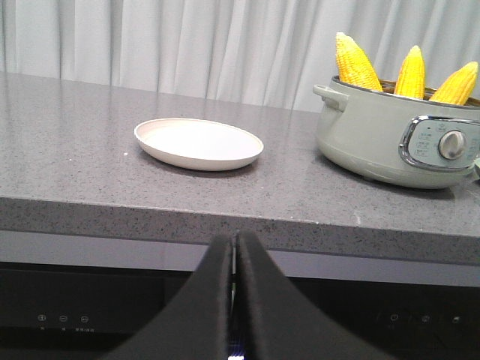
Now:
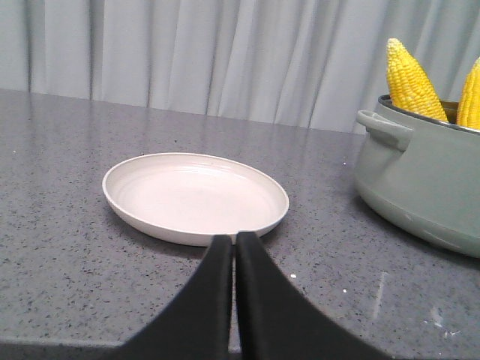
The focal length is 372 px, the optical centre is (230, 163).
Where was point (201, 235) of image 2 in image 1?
[202, 159]
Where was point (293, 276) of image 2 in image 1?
[262, 187]
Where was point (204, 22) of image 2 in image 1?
[204, 22]
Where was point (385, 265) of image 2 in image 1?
[326, 186]
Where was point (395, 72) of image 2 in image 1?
[340, 56]
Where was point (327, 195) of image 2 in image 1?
[296, 150]
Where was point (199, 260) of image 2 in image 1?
[200, 177]
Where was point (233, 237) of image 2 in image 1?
[223, 163]
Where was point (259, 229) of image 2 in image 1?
[240, 159]
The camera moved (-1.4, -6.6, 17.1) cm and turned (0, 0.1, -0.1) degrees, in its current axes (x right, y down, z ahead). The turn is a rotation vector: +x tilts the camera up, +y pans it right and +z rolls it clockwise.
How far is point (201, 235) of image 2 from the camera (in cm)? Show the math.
Same point in image 1: (202, 159)
Lens distortion: small
Corrected for the turn = (202, 159) rotated by (0, -0.1, 0.1) degrees = (201, 159)
Shift in y = 159 - 235 = -76 px
Pixels from centre = 159 - 163 = -4 px
Depth = (focal length * move down - pixels from centre * move ahead) / shift = (372 * (-6.6) - (-4) * 17.1) / (-76) = (-2455.2 - (-68.4)) / (-76) = -2386.8 / (-76) = 31.4 cm
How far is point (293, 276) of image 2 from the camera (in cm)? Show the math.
Same point in image 1: (262, 187)
Lens distortion: small
Corrected for the turn = (262, 187) rotated by (0, -0.1, 0.1) degrees = (261, 187)
Shift in y = 187 - 276 = -89 px
Pixels from centre = 187 - 163 = 24 px
Depth = (focal length * move down - pixels from centre * move ahead) / shift = (372 * (-6.6) - 24 * 17.1) / (-89) = (-2455.2 - 410.4) / (-89) = -2865.6 / (-89) = 32.2 cm
